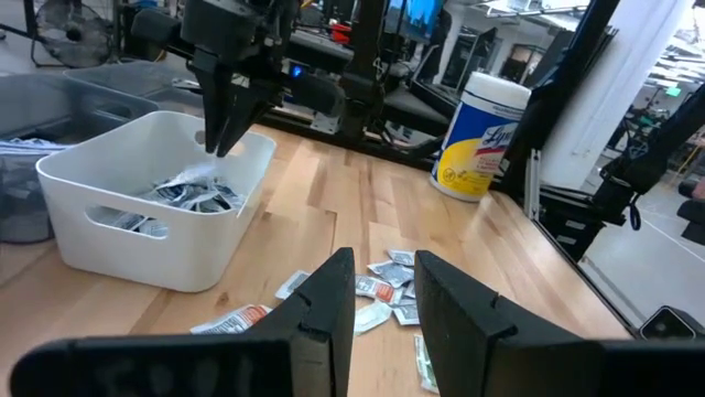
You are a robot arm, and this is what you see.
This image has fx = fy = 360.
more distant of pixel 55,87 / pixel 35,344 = pixel 55,87
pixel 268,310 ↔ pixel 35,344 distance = 5.5 inches
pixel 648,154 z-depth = 26.7 inches
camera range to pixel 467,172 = 23.5 inches
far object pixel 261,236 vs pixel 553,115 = pixel 553,115
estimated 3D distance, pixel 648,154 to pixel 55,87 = 37.1 inches
